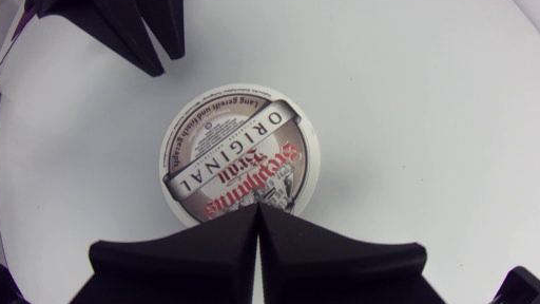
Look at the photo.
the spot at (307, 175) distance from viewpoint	0.136 m
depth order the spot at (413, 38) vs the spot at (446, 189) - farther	The spot at (413, 38)
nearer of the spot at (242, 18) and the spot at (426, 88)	The spot at (426, 88)
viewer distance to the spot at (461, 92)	0.143 m
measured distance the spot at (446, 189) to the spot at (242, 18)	0.198 m
